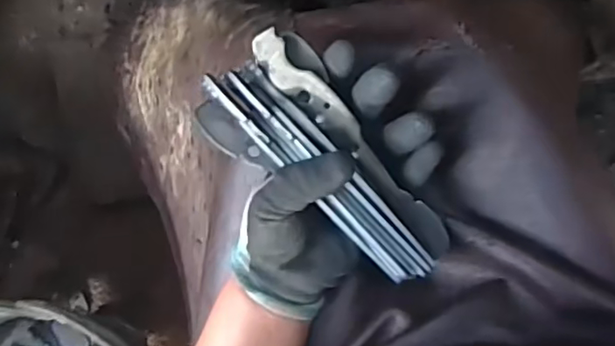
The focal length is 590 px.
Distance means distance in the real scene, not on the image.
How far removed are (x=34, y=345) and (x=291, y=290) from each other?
538mm

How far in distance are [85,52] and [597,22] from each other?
0.666m

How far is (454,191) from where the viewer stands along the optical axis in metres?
0.416

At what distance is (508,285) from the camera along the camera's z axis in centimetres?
41.0

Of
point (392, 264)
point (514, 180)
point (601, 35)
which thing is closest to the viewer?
point (392, 264)

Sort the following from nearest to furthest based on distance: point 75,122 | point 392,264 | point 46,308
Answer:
point 392,264 → point 46,308 → point 75,122

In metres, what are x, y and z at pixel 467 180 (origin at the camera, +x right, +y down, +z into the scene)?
(0.112, 0.005, 0.409)

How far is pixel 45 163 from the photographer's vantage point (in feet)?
2.942

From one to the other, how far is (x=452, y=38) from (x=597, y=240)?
65.5 centimetres

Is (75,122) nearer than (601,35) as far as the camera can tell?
No

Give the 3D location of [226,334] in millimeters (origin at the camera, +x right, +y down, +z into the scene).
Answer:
(-53, 106, 386)

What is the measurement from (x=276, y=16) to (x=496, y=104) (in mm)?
175

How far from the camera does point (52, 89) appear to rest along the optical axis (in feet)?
2.764

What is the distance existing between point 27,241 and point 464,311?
0.753m

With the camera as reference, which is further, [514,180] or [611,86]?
[611,86]

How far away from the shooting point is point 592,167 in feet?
2.914

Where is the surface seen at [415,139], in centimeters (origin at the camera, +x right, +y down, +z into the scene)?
(6.4, -2.0, 34.6)

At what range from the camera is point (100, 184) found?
895 mm

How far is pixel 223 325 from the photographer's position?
1.274 ft

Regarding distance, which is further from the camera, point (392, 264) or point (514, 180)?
point (514, 180)

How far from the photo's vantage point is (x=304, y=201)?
34.6cm

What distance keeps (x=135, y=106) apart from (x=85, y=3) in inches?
13.29

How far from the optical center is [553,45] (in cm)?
50.7
